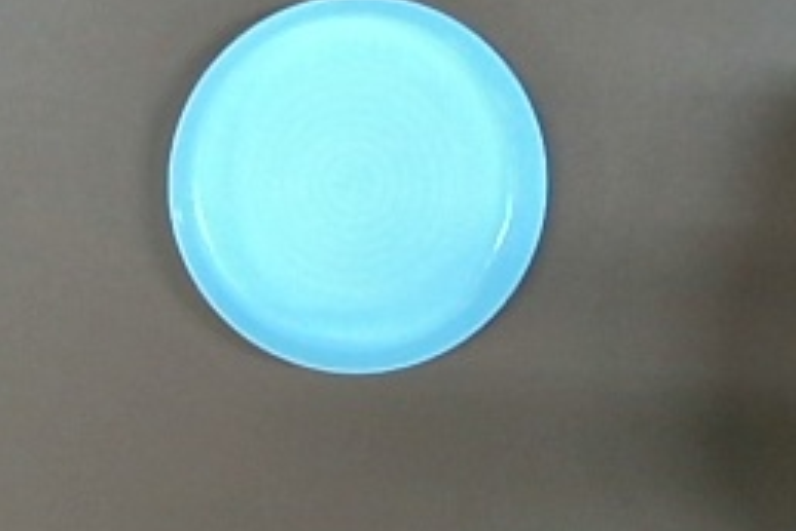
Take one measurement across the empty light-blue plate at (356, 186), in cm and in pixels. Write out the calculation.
Real span ≈ 18.7 cm
Edge pixels: (168, 183), (547, 183)
Span in pixels = 547 − 168 = 379 px
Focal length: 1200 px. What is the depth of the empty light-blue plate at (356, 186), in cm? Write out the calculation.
Distance from the camera = focal length × real span ÷ span in pixels = 1200 × 18.7 ÷ 379 = 59.2 cm
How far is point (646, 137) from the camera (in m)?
0.608
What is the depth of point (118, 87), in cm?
59.7
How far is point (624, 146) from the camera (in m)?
0.608
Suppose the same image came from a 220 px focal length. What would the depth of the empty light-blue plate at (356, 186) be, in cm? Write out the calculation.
Distance from the camera = focal length × real span ÷ span in pixels = 220 × 18.7 ÷ 379 = 10.9 cm
